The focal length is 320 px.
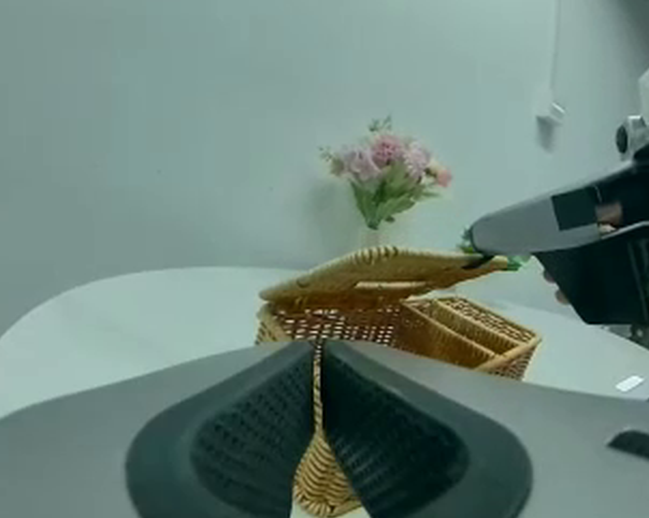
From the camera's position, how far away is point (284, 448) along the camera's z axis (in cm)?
9.9

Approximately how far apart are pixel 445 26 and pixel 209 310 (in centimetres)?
83.3

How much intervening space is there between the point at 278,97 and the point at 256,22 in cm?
15.9

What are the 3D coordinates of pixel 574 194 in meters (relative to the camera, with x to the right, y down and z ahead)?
(0.130, -0.028, 0.143)

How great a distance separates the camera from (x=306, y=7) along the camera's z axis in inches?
21.08

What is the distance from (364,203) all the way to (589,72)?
4.004 feet

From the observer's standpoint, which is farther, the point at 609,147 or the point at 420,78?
the point at 609,147

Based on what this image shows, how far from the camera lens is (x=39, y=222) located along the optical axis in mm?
501

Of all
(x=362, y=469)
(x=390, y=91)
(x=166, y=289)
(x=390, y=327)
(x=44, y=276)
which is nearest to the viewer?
(x=362, y=469)

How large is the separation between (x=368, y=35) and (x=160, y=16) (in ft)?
1.444

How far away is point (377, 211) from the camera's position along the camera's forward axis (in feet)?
2.024

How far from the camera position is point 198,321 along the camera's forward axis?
385 mm

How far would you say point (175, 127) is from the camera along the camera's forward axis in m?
0.534

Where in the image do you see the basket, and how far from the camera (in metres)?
[375, 321], 0.362 metres

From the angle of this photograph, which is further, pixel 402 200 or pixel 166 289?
pixel 402 200

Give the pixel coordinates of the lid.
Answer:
(375, 274)

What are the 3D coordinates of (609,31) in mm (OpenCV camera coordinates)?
(1331, -956, 962)

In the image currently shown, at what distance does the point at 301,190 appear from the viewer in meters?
0.661

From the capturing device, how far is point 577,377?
498mm
